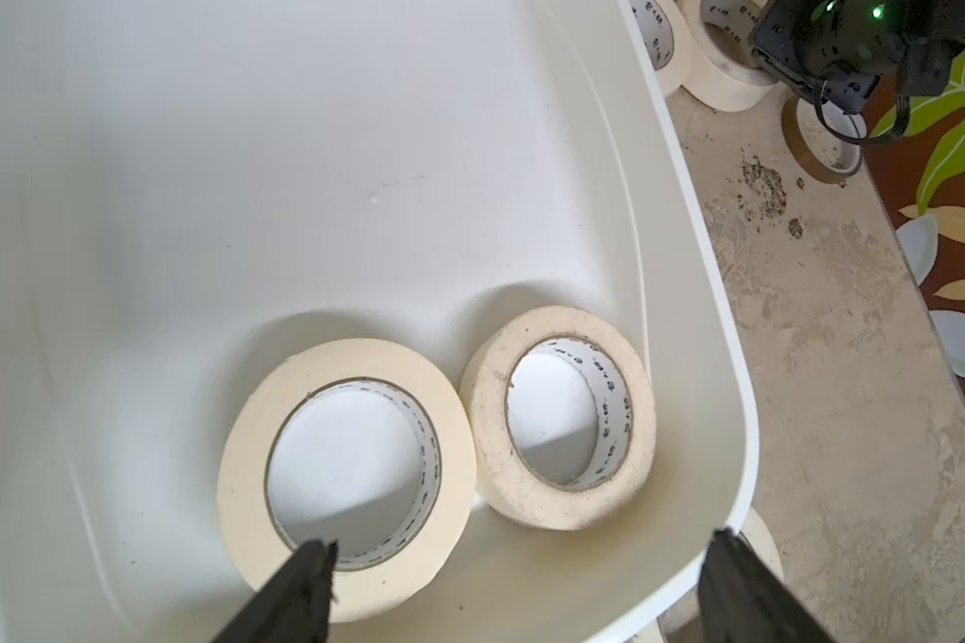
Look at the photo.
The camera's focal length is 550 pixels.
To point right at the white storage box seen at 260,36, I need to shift 166 mm to the left and 52 mm up.
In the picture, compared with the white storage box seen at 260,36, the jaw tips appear lower.
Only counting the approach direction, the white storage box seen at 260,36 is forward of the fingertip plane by 299 mm.
